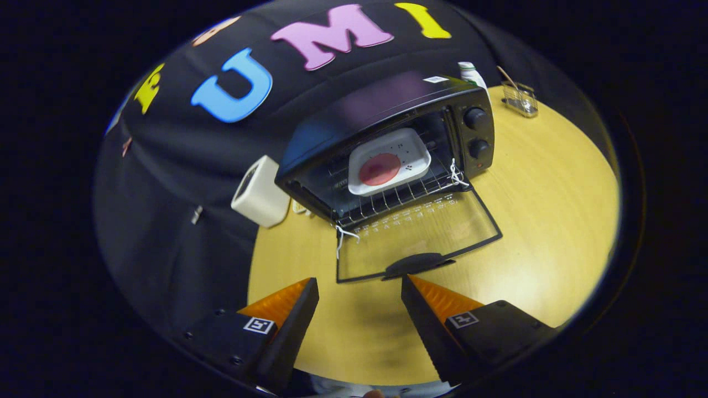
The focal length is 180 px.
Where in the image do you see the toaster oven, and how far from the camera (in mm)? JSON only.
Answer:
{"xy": [387, 148], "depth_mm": 333}

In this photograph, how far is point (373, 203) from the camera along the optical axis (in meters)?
0.316

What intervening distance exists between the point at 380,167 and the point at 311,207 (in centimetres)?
14.3

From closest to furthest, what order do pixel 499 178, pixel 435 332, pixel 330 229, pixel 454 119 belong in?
pixel 435 332
pixel 454 119
pixel 499 178
pixel 330 229

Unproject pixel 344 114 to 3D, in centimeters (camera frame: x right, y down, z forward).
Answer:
(-2.3, -16.7, 25.4)

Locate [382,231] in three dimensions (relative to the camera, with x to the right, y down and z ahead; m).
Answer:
(0.043, 0.054, 0.326)

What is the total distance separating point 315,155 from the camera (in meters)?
0.214

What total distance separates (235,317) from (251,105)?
2.258 feet

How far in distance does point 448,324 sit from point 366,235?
0.280 m

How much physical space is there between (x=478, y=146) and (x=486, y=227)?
0.452 feet

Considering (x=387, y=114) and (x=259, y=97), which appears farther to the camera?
(x=259, y=97)

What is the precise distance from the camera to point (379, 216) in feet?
1.126

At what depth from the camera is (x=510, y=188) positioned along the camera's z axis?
8.63 inches

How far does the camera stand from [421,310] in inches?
3.57

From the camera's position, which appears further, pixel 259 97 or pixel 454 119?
pixel 259 97

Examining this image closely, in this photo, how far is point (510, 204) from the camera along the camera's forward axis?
211 mm

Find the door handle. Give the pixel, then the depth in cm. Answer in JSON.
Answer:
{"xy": [416, 265], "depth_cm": 25.5}

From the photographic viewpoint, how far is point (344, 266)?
32.6 cm

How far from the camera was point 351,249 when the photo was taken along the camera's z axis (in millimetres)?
340
